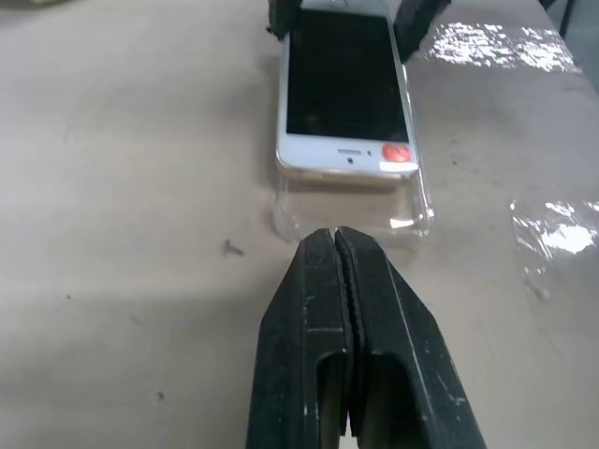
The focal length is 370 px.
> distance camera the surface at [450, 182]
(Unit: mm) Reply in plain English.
The camera is 156 mm from the surface at [450, 182].
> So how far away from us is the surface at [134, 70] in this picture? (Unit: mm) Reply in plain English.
192 mm from the camera.
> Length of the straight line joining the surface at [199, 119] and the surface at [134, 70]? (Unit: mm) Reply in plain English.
About 54 mm, straight-line.
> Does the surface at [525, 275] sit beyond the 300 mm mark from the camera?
No.
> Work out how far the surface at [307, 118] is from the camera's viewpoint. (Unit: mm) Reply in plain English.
It's roughly 152 mm from the lens.
